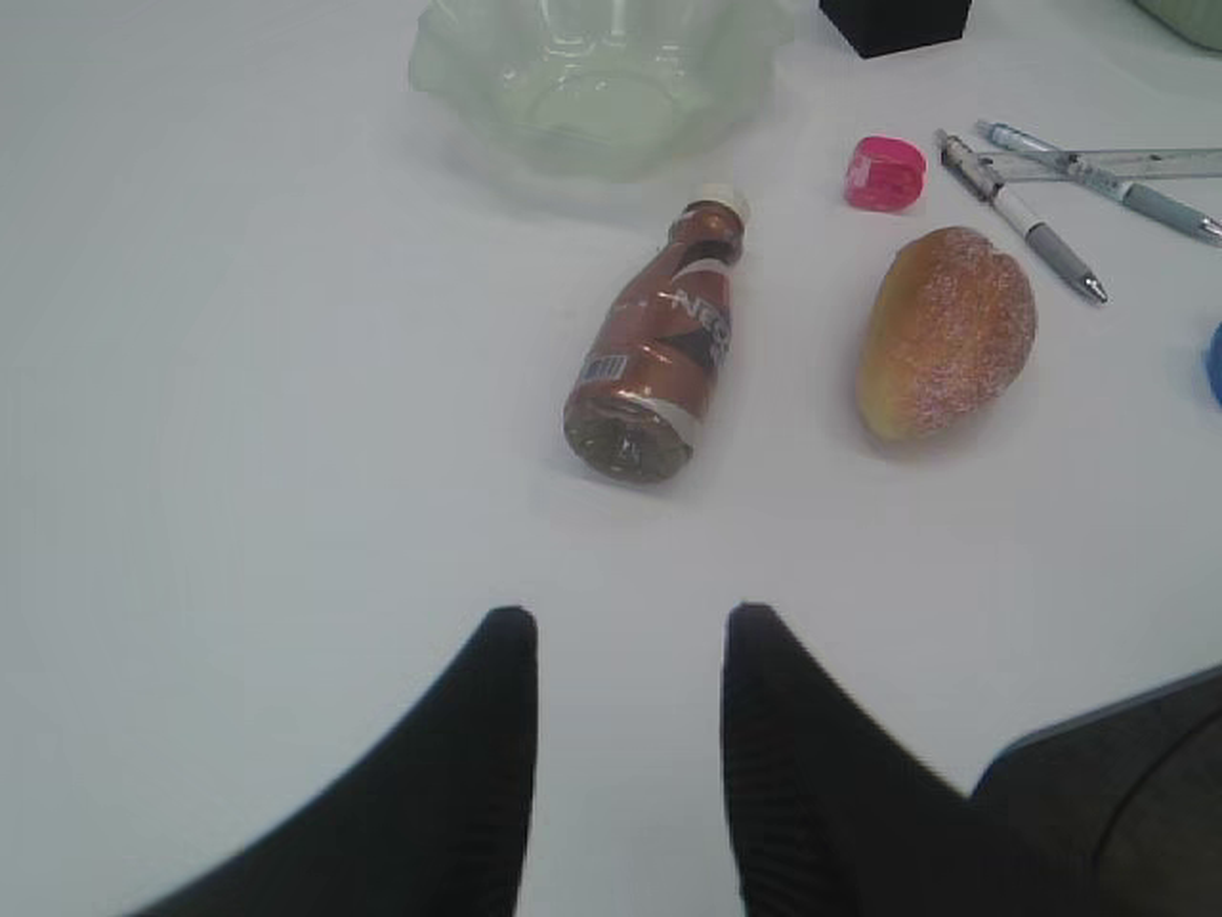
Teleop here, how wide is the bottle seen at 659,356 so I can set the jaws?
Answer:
about 5.6 centimetres
